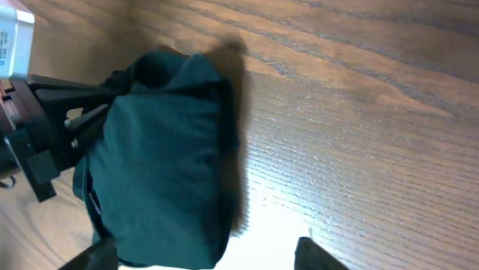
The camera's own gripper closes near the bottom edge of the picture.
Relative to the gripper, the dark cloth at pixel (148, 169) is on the left.
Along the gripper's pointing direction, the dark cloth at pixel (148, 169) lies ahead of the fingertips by 119 millimeters.
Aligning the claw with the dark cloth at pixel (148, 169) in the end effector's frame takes 42 millimeters to the left and 31 millimeters down.
